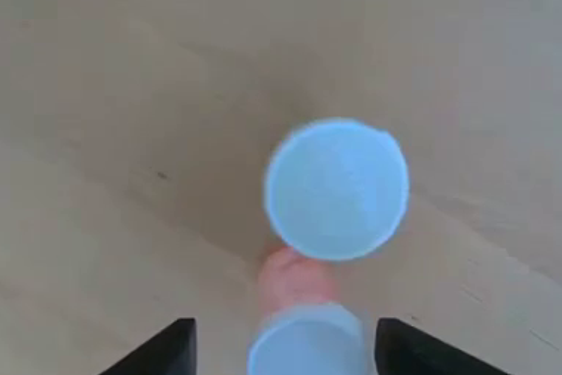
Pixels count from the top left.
[request] How far from the camera would you say the upright reddish white-capped plastic bottle at (307, 363) is? (Unit: m) Tell me briefly.
[reply] 0.095 metres, roughly.
[request] How far across, left or right, is the upright reddish white-capped plastic bottle at (307, 363) from the jaws? (Unit: m) Answer in a sentence.
[reply] My estimate is 0.002 metres right.
